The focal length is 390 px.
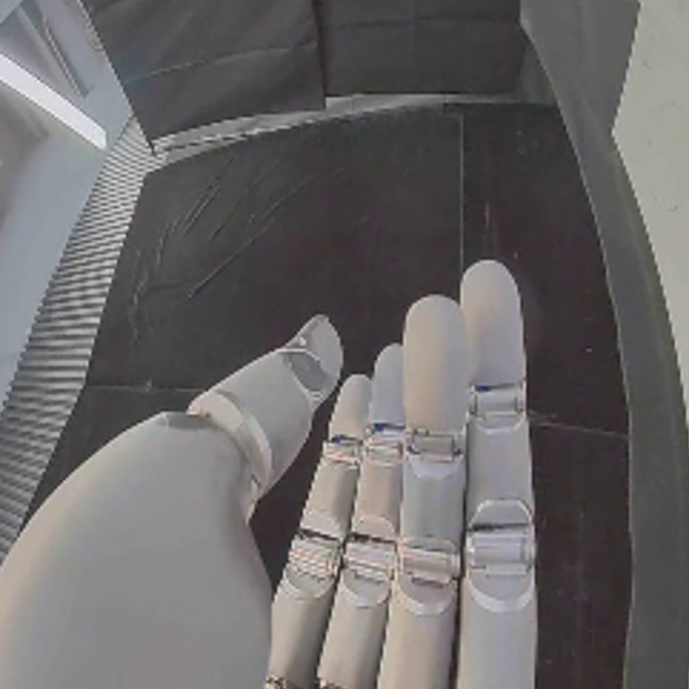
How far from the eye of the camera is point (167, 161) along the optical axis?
4.391ft

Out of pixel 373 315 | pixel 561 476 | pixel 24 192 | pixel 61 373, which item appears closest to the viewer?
pixel 561 476

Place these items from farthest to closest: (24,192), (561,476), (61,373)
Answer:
(24,192) > (61,373) > (561,476)

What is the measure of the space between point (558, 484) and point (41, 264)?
1.878 metres

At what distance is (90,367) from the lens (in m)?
1.006

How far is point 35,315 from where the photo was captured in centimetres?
122.9

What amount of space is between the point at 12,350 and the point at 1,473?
1.490ft

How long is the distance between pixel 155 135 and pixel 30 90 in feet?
1.941

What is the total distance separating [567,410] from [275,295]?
65.3cm

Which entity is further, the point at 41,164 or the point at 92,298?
the point at 41,164

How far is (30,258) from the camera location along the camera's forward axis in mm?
1376

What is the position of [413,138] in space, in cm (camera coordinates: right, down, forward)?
(19.9, -44.9, 104.7)

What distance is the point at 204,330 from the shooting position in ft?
3.072

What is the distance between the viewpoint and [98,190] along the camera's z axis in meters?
1.450

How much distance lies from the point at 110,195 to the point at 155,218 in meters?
0.403

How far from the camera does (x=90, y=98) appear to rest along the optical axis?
1.932m

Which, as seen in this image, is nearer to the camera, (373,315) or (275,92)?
(373,315)

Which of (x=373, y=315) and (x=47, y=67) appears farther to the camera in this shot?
(x=47, y=67)

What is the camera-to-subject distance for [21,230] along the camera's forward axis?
145.9 centimetres

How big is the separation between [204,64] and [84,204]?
0.823 meters

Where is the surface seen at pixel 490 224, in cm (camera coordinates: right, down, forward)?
(33.4, -22.5, 88.0)

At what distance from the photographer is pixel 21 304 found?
127.2cm

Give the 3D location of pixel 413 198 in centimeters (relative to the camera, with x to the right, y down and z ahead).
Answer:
(17.2, -28.4, 95.3)
